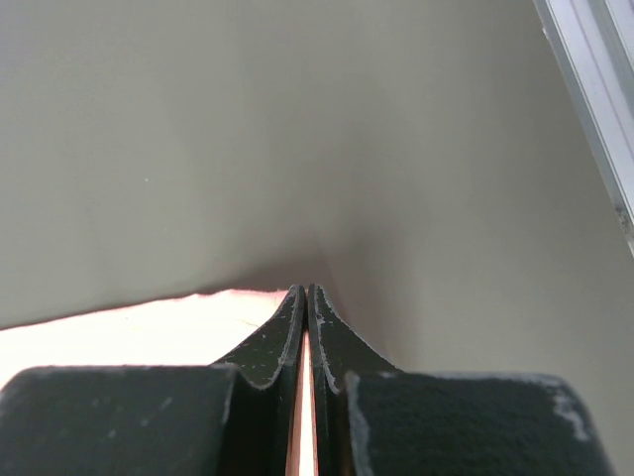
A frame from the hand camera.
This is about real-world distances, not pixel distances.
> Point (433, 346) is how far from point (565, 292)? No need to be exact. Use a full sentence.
In the real scene, point (565, 292) and point (433, 346) are separated by 64 millimeters, point to point.
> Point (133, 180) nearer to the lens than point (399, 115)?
no
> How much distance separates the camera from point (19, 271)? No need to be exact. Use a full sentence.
Seen from the camera, point (19, 271) lies at a depth of 250 millimeters.
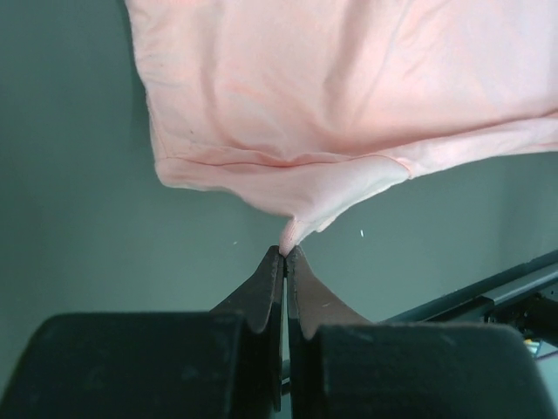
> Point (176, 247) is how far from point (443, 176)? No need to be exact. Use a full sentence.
In the real scene, point (443, 176) and point (176, 247) are separated by 312 millimeters, point to point.
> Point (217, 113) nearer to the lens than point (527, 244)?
yes
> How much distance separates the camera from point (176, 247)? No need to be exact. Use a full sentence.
Seen from the camera, point (176, 247) lies at a depth of 290 millimeters.
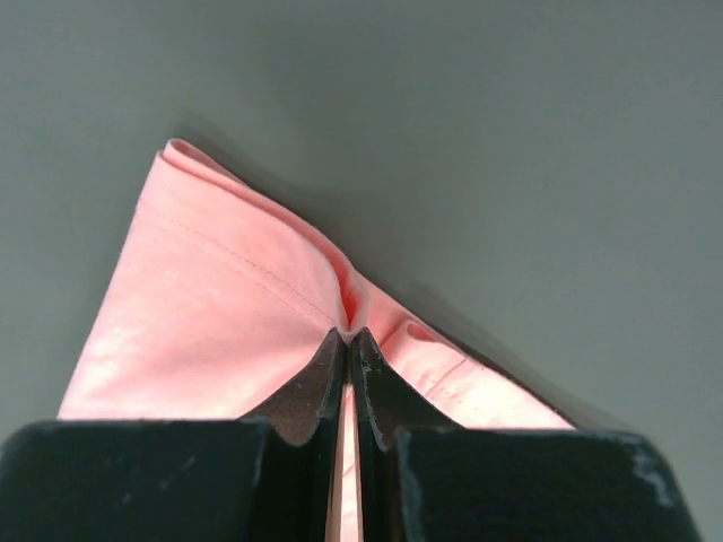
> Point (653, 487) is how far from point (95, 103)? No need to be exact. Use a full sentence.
In the real scene, point (95, 103) and point (653, 487) are separated by 196 millimeters, point to point.
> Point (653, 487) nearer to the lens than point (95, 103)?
yes
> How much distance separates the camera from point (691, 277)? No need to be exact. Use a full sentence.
Seen from the camera, point (691, 277) lies at a depth of 141 millimeters.
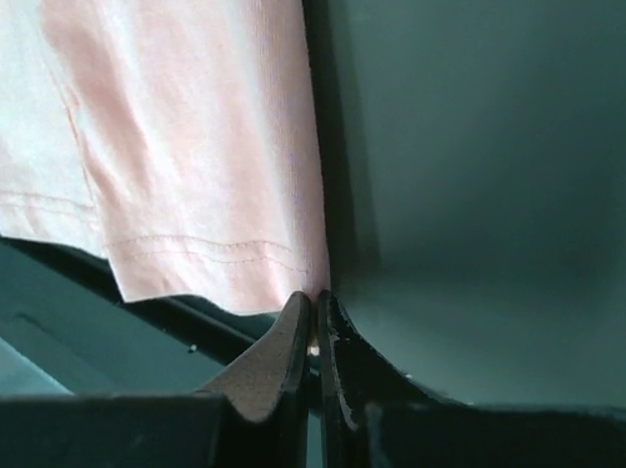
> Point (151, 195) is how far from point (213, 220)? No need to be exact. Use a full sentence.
In the real scene, point (213, 220) and point (151, 195) are separated by 33 millimeters, point to point.
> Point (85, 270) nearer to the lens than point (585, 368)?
no
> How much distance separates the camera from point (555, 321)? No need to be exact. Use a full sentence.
Seen from the camera, point (555, 321) lies at a depth of 115 millimeters.
